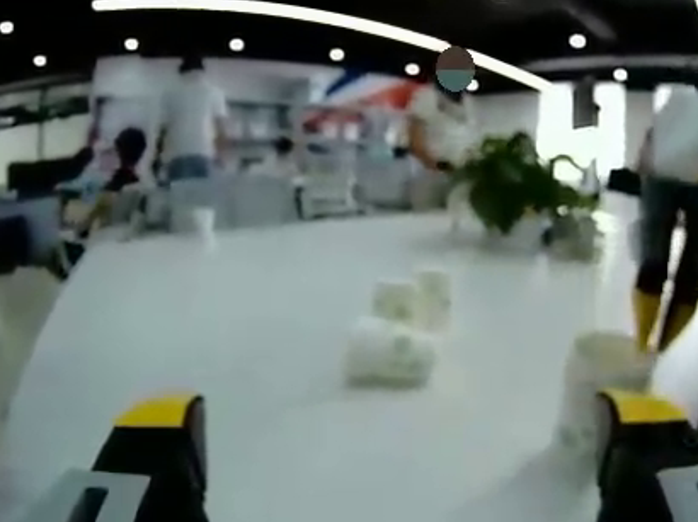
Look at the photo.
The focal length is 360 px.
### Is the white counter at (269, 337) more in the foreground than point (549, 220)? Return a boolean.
True

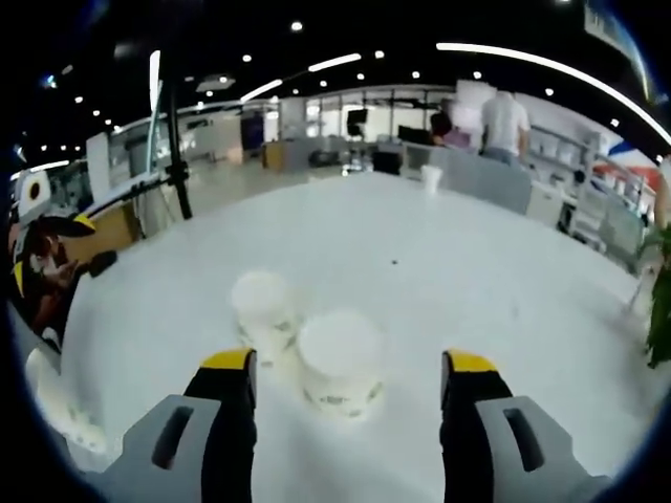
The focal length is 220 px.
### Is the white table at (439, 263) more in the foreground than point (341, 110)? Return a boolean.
True

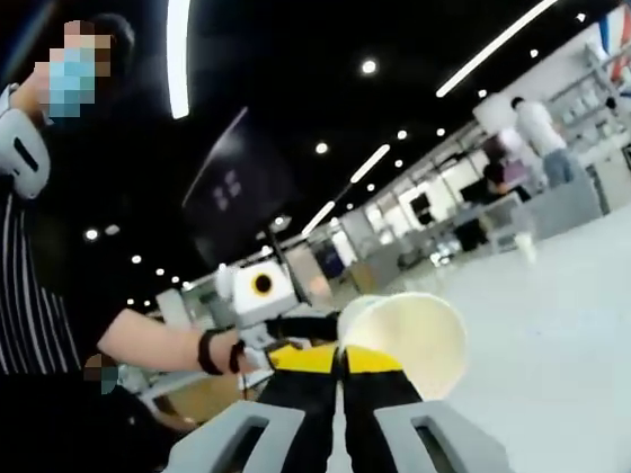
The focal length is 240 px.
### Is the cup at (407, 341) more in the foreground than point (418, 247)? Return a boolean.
True

